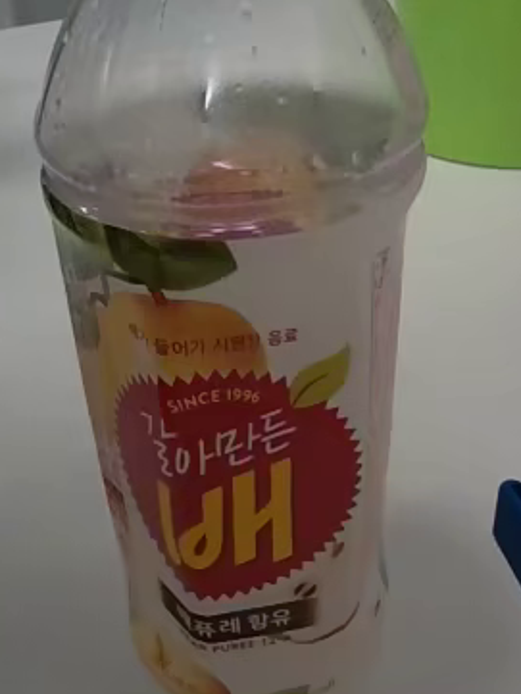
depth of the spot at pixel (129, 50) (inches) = 4
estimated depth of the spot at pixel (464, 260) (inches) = 15
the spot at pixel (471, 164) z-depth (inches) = 18
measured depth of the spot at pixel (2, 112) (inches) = 23
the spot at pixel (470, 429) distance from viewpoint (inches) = 11
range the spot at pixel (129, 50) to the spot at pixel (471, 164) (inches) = 15
